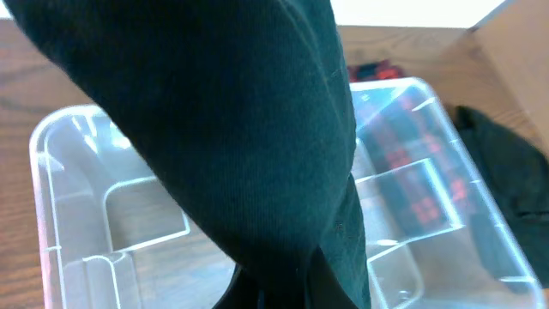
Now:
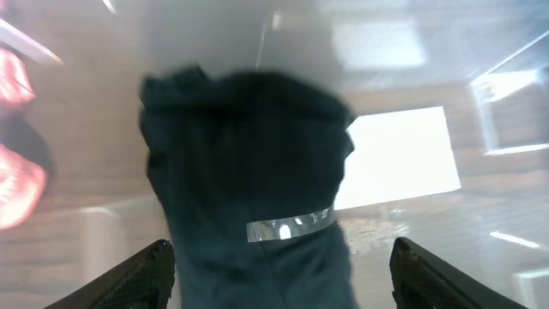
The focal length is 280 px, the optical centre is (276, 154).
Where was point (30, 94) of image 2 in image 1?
out of view
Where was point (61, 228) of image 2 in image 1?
out of view
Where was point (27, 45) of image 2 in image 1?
out of view
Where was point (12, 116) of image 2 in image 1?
out of view
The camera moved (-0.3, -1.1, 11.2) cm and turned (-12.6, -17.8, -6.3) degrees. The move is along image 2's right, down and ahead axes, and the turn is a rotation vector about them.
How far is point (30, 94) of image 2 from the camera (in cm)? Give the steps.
Same point in image 1: out of view, so can't triangulate
Estimated depth ≈ 20.7 cm
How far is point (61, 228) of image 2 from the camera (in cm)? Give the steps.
Same point in image 1: out of view, so can't triangulate
Estimated depth ≈ 19.7 cm
